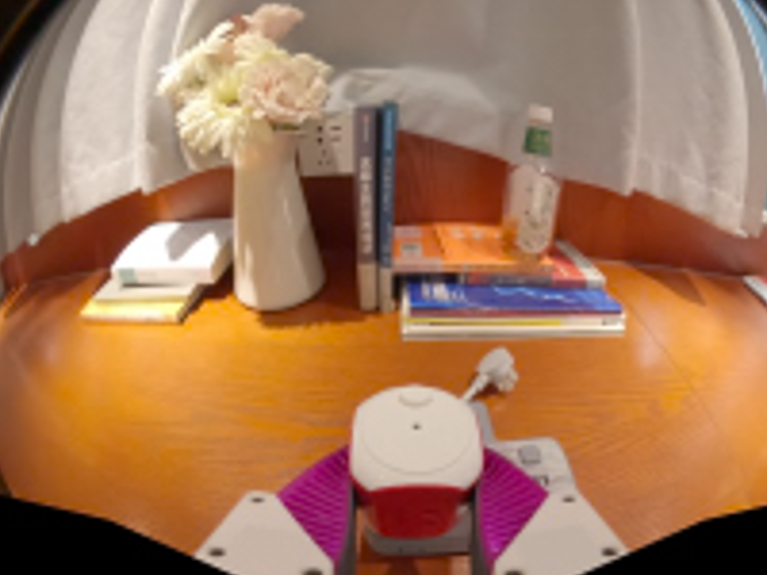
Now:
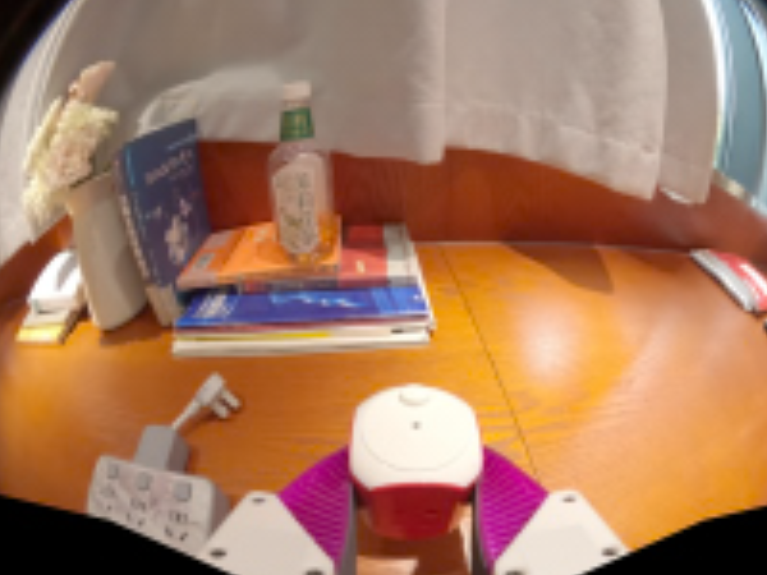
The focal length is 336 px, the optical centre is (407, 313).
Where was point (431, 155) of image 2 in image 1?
[627, 189]
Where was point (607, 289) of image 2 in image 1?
[702, 303]
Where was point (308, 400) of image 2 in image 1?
[567, 374]
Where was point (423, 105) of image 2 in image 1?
[628, 151]
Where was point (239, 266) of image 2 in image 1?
[463, 257]
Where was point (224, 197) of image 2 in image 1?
[412, 191]
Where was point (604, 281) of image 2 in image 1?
[698, 297]
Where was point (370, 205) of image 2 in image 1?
hidden
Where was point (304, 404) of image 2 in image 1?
[565, 377]
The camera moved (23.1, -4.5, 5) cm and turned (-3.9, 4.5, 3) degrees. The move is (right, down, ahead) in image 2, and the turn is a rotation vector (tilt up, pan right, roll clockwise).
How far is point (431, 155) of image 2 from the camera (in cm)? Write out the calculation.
In image 1: (627, 189)
Lens distortion: too large to triangulate
Estimated depth ≈ 31.0 cm
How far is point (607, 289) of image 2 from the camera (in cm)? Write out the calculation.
In image 1: (702, 303)
Lens distortion: too large to triangulate
Estimated depth ≈ 44.6 cm
